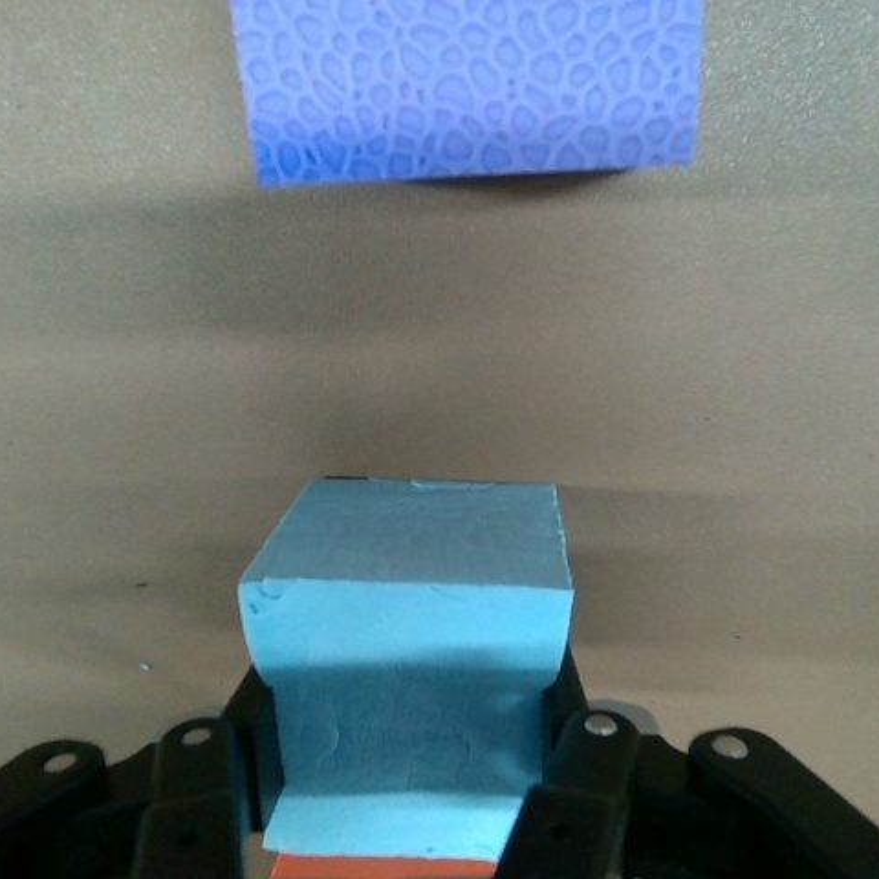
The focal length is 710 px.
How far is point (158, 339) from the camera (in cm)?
17.2
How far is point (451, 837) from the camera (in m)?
0.144
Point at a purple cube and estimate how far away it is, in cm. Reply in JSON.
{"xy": [478, 88], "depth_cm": 9.0}
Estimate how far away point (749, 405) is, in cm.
16.0
